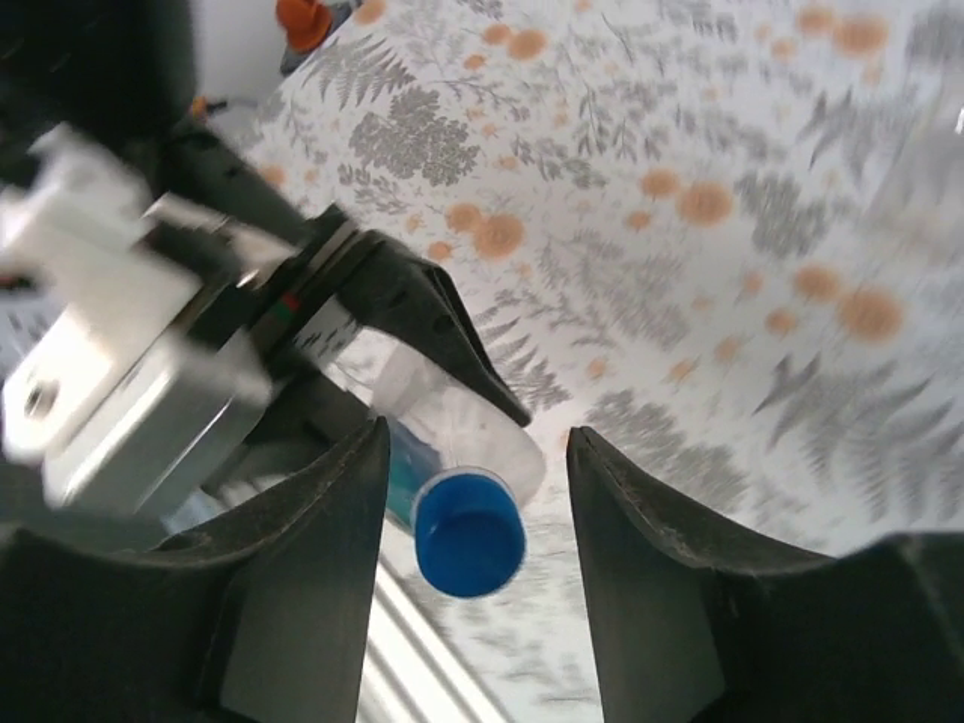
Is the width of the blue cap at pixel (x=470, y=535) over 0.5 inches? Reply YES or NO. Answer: YES.
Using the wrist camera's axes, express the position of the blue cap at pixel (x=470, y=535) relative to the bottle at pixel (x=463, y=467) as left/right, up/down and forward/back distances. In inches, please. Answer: Right by 0.1 inches, then down by 0.5 inches, then back by 1.0 inches.
